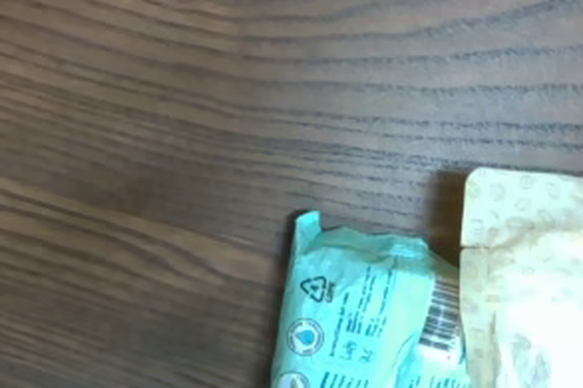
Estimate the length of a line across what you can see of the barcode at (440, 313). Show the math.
Real span ≈ 2.5 cm
Edges: (440, 277), (440, 349)
Span in pixels = 349 - 277 = 72 px
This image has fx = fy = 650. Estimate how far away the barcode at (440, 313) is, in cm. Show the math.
Depth = focal length * real span / span in pixels = 650 * 2.5 / 72 = 22.6 cm
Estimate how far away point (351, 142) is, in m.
0.244
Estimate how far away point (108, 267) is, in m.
0.255
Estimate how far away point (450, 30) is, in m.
0.239
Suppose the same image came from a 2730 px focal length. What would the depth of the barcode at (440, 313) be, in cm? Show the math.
Depth = focal length * real span / span in pixels = 2730 * 2.5 / 72 = 94.8 cm
